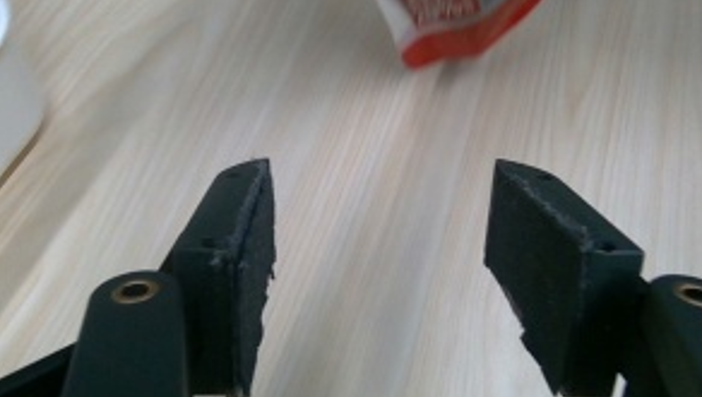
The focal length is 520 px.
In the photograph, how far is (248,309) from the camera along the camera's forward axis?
7.8 cm

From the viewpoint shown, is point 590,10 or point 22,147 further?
point 590,10

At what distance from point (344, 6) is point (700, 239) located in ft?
0.583

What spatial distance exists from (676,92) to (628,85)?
22 mm

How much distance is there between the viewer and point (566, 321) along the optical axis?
0.250 ft

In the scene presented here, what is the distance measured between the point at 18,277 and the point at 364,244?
0.386ft

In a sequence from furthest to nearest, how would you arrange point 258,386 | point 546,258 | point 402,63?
point 402,63, point 258,386, point 546,258

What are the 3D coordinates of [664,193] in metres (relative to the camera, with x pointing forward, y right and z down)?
(0.208, 0.123, -0.002)

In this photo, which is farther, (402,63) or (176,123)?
(402,63)

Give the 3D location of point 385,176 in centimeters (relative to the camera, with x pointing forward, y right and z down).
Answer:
(20.2, 1.3, -0.9)

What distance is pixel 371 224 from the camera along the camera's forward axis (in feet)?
0.629

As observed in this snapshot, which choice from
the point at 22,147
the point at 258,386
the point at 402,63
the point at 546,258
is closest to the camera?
the point at 546,258

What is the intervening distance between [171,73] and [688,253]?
0.706 feet

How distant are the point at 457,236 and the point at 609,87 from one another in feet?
0.349

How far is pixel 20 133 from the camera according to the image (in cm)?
18.2

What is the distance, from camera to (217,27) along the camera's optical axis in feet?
0.763

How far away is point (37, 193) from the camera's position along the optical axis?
0.614ft

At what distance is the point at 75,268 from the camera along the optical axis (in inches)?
6.92

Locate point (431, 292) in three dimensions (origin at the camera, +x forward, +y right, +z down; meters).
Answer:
(0.182, 0.027, 0.032)

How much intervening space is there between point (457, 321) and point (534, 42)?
0.460 feet

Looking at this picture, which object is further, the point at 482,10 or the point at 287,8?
the point at 287,8

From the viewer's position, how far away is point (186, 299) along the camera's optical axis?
7.2 cm

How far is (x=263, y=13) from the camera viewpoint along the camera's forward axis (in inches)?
9.40
